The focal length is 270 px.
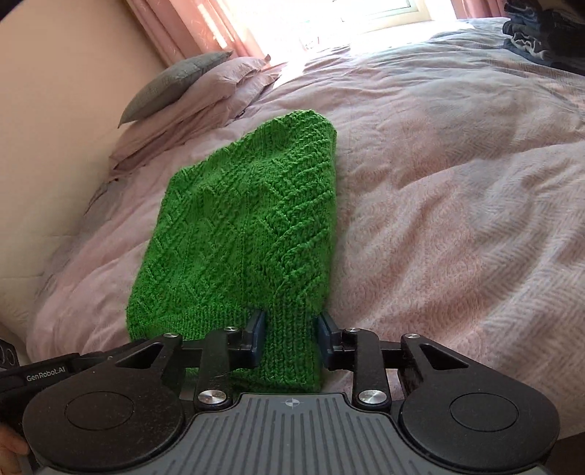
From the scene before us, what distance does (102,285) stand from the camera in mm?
313

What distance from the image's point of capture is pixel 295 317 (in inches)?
5.31

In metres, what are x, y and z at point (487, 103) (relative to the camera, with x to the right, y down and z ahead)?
(0.234, -0.179, 0.231)

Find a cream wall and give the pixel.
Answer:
[55, 128]

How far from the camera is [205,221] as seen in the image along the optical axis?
210 millimetres

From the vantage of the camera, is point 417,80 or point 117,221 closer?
point 417,80

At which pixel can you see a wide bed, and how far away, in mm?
[456,190], 187 mm

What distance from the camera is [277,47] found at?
1.473 m

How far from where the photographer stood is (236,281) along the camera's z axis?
0.163m

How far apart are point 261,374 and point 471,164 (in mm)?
236

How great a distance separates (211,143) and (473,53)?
27.50 inches

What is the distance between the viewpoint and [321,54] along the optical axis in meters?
0.990

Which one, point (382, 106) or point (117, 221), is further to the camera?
point (117, 221)

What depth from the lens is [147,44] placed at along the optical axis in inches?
58.46

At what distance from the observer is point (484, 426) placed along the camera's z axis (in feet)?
0.128

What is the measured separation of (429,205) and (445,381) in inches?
6.43

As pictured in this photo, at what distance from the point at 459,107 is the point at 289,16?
1737 mm

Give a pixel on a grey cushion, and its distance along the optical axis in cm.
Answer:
(171,82), 72.3 cm

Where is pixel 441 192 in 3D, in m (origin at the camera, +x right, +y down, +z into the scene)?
(0.119, -0.048, 0.193)

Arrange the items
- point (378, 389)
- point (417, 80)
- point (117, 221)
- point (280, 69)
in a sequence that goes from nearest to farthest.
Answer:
point (378, 389) < point (417, 80) < point (117, 221) < point (280, 69)
